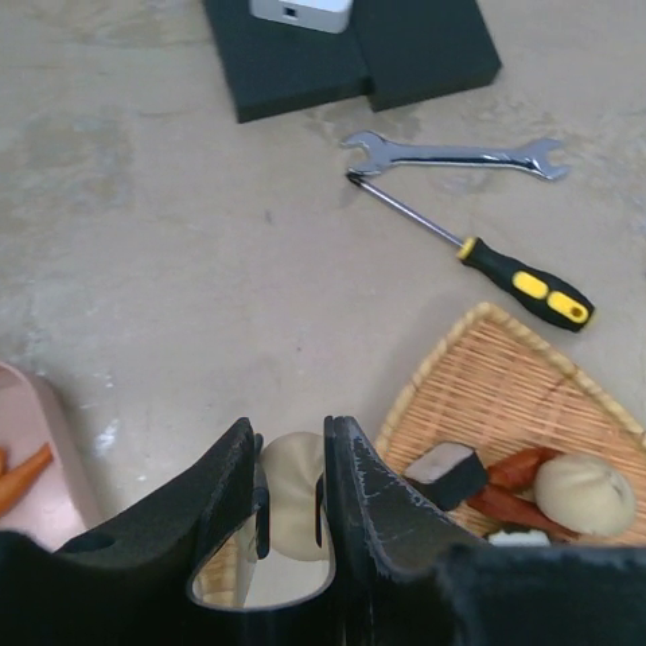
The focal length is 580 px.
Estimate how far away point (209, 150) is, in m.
0.419
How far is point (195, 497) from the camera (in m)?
0.092
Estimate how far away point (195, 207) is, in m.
0.410
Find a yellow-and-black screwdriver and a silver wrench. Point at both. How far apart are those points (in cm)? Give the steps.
Yellow-and-black screwdriver: pixel (541, 290), depth ≈ 39.3 cm
Silver wrench: pixel (386, 154), depth ≈ 42.6 cm
Difference in the image plane ≈ 14.5 cm
Depth difference = 42.6 - 39.3 = 3.3 cm
Total distance = √(difference in the image plane² + depth difference²) = √(14.5² + 3.3²) = 14.9 cm
